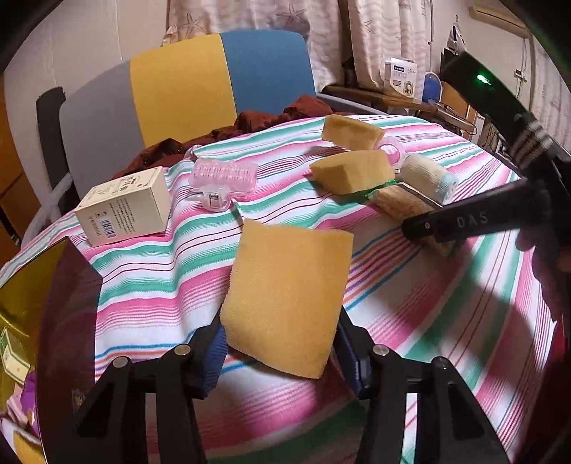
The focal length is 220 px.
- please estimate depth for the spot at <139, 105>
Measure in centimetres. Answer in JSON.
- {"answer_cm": 55.1}
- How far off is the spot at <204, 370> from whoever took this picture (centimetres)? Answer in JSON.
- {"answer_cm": 6.7}
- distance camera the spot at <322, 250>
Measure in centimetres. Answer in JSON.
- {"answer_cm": 10.1}
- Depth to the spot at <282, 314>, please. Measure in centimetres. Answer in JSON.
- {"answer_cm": 8.8}
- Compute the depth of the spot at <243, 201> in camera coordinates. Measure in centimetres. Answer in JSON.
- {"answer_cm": 20.5}
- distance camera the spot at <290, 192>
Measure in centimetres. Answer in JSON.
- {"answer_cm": 21.6}
